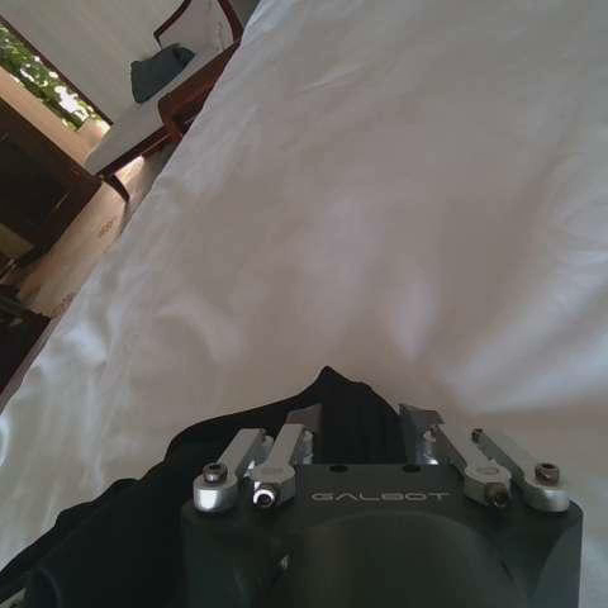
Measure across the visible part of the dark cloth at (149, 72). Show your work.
Real span ≈ 44.8 cm
Edges: (131, 87), (182, 47)
Span in the image = √((182 - 131)² + (87 - 47)²) = 65 px
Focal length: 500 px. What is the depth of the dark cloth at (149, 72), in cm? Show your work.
Depth = focal length × real span / span in the image = 500 × 44.8 / 65 = 344.6 cm
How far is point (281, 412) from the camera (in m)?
0.256
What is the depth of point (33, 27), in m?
3.555
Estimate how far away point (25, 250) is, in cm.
438.6
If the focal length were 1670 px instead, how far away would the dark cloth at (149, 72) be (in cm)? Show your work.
Depth = focal length × real span / span in the image = 1670 × 44.8 / 65 = 1151.0 cm
